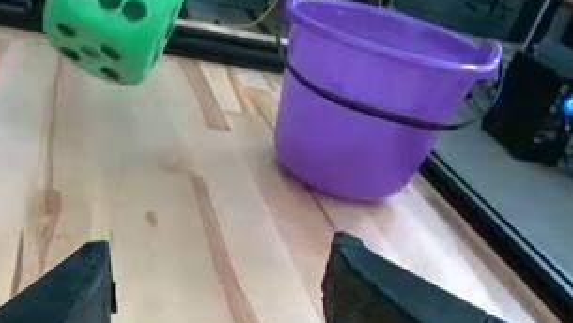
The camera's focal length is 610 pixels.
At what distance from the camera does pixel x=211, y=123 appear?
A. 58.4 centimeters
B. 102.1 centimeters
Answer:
A.
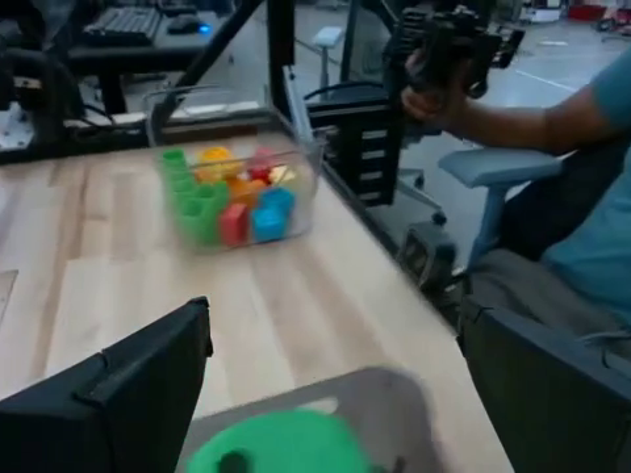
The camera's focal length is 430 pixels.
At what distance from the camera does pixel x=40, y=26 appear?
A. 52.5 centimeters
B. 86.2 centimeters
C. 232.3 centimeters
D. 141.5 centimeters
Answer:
A.
